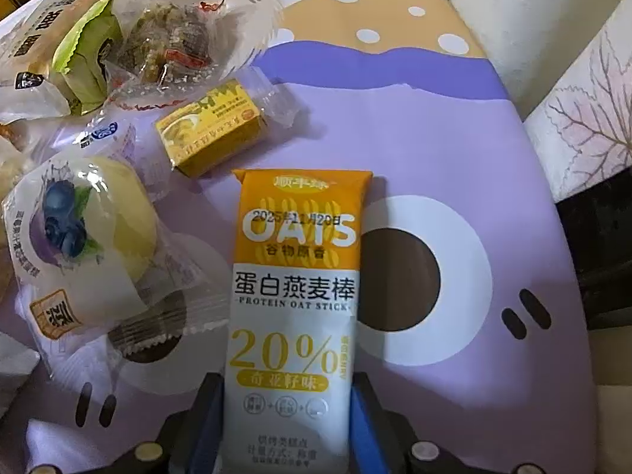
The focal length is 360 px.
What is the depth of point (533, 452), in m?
0.115
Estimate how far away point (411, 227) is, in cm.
13.8
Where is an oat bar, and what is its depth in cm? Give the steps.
Position in the image: (296, 307)
Edge pixels: (229, 332), (354, 338)
Size in pixels = sqrt((354 - 229)**2 + (338 - 332)**2) = 125 px
Physical size ~ 3.9 cm
Distance = focal length * physical size / size in pixels = 360 * 3.9 / 125 = 11.2 cm
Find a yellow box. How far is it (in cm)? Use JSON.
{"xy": [212, 132], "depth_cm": 13.4}
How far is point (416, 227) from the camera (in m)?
0.137
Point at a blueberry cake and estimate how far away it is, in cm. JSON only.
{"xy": [87, 247], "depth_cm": 11.5}
